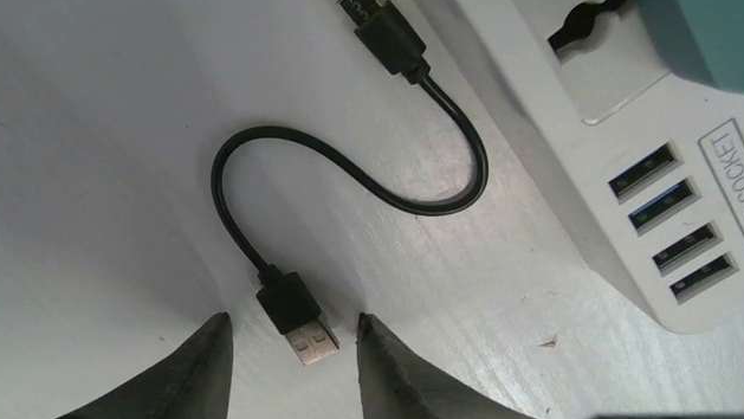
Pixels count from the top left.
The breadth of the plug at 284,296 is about 1.3 centimetres.
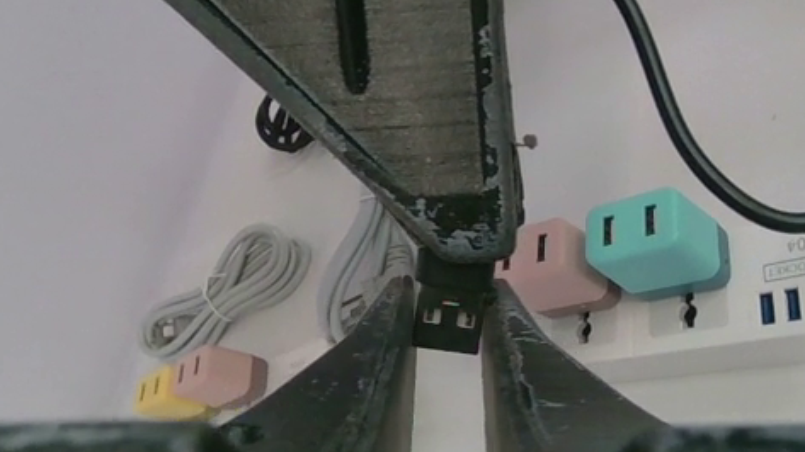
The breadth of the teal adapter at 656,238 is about 5.4 centimetres.
